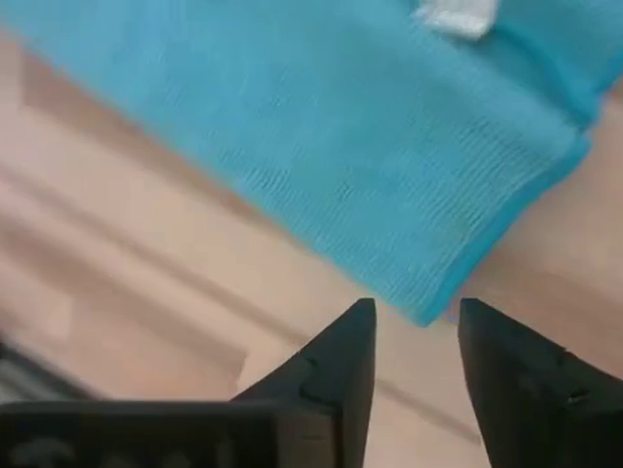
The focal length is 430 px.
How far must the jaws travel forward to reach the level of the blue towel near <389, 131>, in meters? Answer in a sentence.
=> Along the gripper's pointing direction, the blue towel near <389, 131> lies ahead of the fingertips by 0.050m.
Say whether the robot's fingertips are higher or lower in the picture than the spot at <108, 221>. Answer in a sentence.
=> The robot's fingertips are lower in the picture.
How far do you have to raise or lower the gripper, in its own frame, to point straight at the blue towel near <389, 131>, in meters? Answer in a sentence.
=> The gripper's vertical error to the blue towel near <389, 131>, expressed in its own frame, is 0.039m up.
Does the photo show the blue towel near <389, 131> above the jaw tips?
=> Yes.
